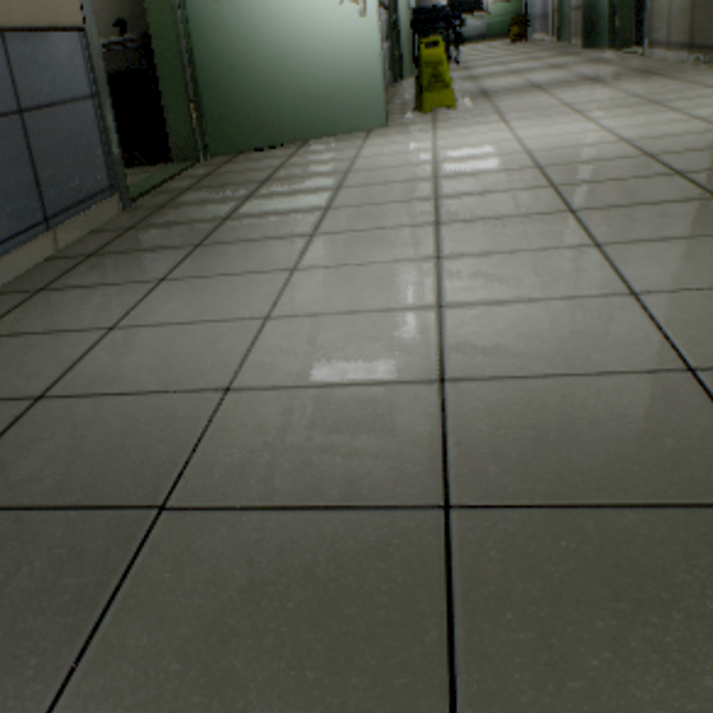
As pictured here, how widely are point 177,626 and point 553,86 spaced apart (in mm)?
7616

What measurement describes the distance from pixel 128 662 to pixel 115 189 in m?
3.62

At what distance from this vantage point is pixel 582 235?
277 centimetres

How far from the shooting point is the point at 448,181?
3942mm

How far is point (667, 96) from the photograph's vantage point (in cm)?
597

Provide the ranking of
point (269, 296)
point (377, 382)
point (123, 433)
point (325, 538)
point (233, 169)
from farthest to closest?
point (233, 169), point (269, 296), point (377, 382), point (123, 433), point (325, 538)

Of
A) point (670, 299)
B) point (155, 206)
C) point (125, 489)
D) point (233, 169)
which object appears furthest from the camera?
point (233, 169)

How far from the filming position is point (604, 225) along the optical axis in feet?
9.38

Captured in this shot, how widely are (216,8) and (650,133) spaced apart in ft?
9.95

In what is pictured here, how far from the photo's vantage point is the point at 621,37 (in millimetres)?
11192

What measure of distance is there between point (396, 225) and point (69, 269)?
137 cm

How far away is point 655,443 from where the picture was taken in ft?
4.82

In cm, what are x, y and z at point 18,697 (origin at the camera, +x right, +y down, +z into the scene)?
(-45, 45, 99)

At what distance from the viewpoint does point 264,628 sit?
3.56ft

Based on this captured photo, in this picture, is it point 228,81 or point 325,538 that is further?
point 228,81

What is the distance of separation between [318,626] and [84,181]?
3330mm

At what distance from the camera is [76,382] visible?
198cm

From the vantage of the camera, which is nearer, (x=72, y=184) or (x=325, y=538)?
(x=325, y=538)

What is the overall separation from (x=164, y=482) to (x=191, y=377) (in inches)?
20.0

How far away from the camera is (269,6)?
18.3ft

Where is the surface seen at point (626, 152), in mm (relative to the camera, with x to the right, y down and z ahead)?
(1313, -1026, 4104)

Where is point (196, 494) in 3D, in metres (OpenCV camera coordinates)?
(-0.30, 0.25, 1.42)

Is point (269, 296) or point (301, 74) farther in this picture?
point (301, 74)
